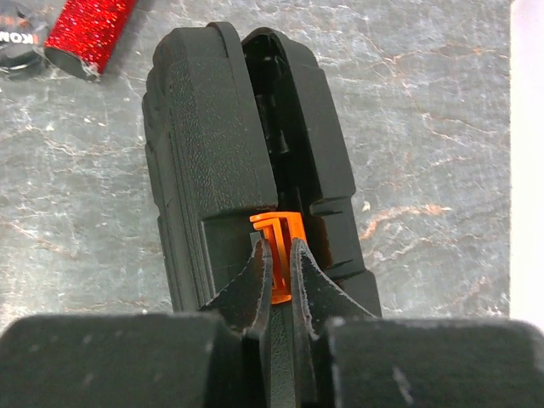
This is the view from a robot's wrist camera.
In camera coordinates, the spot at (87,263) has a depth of 27.3 cm.
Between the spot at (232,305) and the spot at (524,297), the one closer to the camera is the spot at (232,305).
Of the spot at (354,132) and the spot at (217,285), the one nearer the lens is the spot at (217,285).
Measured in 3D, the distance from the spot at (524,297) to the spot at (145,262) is 39.2 cm.
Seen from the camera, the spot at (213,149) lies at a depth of 15.7 cm.
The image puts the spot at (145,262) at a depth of 28.5 cm.
